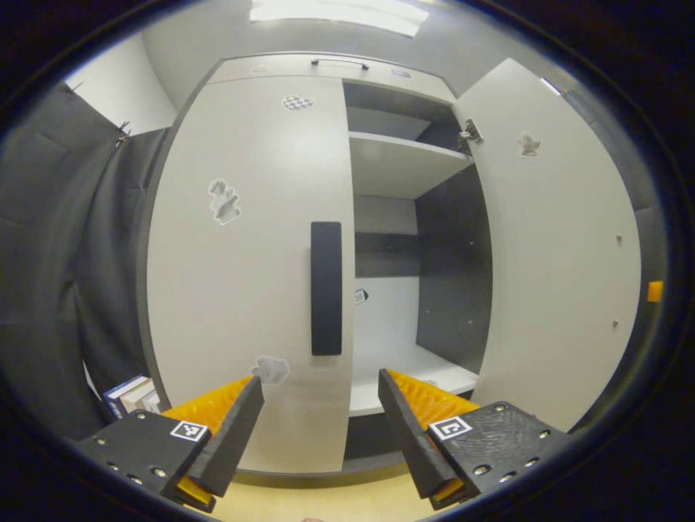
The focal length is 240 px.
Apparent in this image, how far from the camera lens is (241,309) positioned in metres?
0.221

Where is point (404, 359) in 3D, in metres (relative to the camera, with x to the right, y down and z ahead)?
(0.135, 0.249, 0.472)

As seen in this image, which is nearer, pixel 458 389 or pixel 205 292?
pixel 205 292

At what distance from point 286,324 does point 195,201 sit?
0.192 m

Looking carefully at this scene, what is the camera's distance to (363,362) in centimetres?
46.8

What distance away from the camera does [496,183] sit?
11.58 inches

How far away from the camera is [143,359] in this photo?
1.750 ft

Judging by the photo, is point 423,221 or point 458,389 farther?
point 423,221

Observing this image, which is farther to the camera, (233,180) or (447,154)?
(447,154)

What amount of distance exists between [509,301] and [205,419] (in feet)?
1.220

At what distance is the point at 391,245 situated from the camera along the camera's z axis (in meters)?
0.558

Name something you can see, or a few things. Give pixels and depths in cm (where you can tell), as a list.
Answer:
- shelves [406,164]: 38.3 cm
- handle [339,64]

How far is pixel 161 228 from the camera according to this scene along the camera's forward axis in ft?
0.684

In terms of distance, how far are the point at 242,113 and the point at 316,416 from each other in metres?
0.463

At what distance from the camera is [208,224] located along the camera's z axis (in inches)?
8.72

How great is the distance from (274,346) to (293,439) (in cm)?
16.1

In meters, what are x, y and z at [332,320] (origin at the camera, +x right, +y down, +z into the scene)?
(-0.013, 0.061, 0.202)

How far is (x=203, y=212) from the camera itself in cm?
22.1
